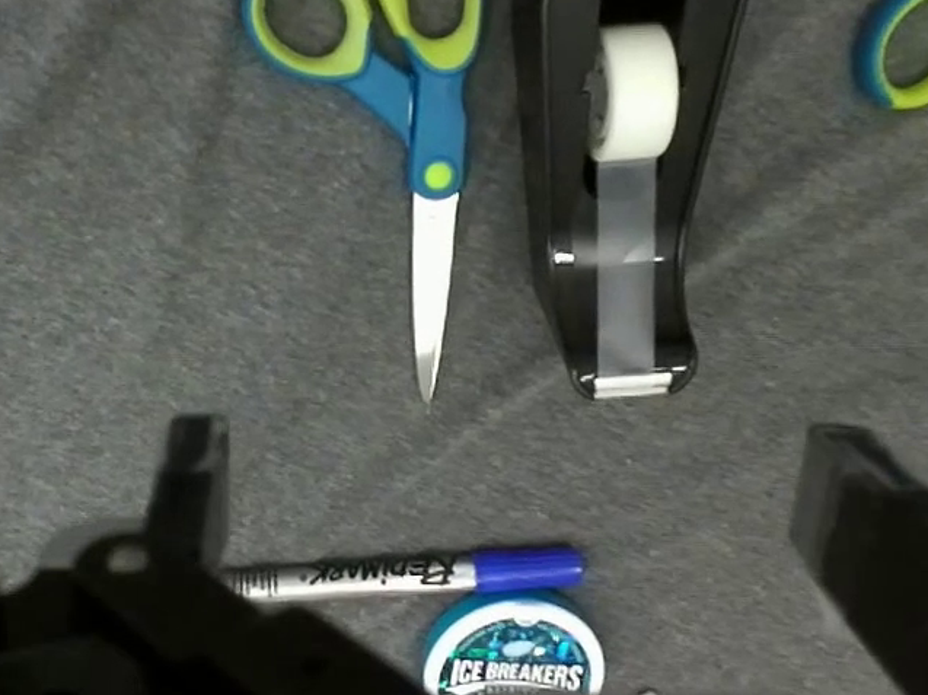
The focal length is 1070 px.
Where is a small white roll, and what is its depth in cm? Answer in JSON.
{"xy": [637, 66], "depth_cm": 32.9}
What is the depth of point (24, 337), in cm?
42.0
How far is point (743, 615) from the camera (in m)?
0.489
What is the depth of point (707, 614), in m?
0.487
